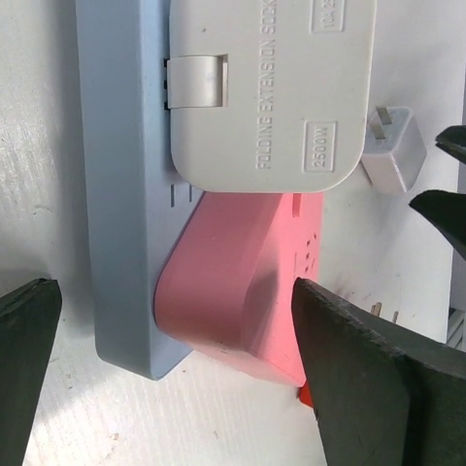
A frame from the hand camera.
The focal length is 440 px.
[request] A speaker who always confuses left and right asks for 'the left one' of the blue power strip at 118,194 and the pink socket at 235,282 in this picture. Which do they actually want, the pink socket at 235,282 or the blue power strip at 118,194?
[reply] The pink socket.
[request] If a scanner moves across this frame right to left, which of the blue power strip at 118,194 or the pink socket at 235,282 gets scanned earlier?
[reply] The pink socket.
[request] If the photo were flipped upside down, which of the pink socket at 235,282 or the blue power strip at 118,194 would end up nearer the bottom edge?
[reply] The blue power strip.
